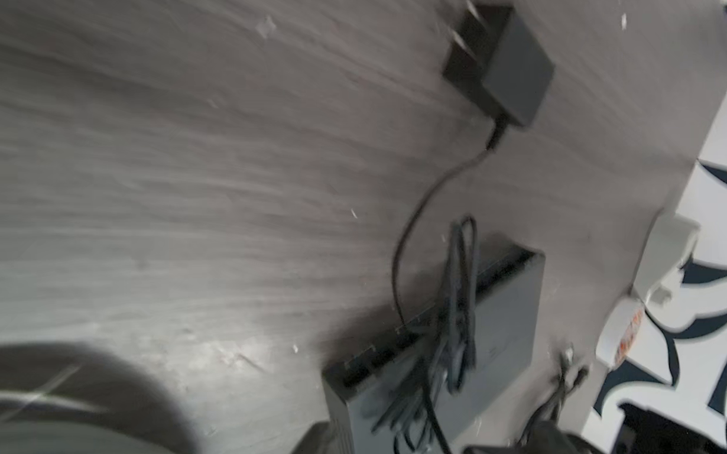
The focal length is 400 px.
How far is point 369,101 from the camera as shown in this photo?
6.42 inches

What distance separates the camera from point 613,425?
63.9cm

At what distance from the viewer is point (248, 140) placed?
14.2cm

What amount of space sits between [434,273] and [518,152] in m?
0.089

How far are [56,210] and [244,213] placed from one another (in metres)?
0.049

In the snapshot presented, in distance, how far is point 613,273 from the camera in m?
0.442

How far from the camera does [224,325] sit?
0.163 m

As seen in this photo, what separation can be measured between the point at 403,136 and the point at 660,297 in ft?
1.737

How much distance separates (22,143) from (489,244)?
22.1 cm

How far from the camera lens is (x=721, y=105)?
0.537 metres

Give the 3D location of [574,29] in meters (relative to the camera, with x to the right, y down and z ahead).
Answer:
(0.132, -0.116, 0.227)

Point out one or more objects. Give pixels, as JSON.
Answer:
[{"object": "cord", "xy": [453, 323]}]

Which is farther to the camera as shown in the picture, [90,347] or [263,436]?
[263,436]

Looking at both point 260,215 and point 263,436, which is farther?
point 263,436

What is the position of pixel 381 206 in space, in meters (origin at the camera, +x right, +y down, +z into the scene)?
(0.010, -0.009, 0.187)

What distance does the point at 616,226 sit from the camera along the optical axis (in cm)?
39.5

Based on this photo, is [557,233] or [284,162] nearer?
[284,162]

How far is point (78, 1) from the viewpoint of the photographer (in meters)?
0.108
